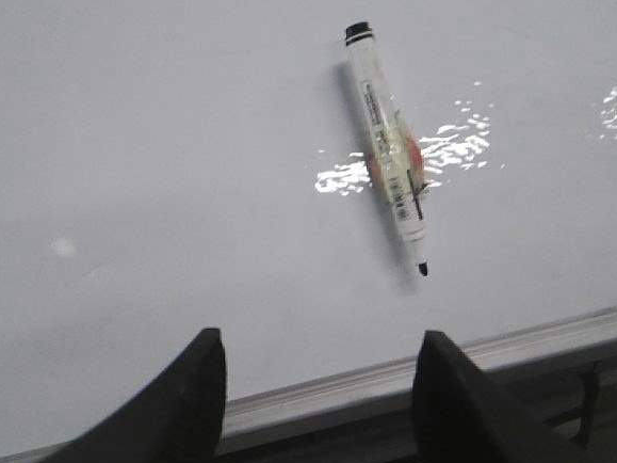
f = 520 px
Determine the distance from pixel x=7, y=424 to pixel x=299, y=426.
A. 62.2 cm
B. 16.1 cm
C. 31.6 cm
B.
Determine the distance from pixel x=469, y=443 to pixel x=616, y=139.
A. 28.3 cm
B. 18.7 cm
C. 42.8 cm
A.
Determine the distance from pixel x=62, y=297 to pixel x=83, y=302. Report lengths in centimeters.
1.2 cm
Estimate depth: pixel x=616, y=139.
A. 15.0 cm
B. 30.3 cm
B.
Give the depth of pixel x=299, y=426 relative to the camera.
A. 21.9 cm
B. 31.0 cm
B.
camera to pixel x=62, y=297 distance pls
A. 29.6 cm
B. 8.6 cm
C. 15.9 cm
A.
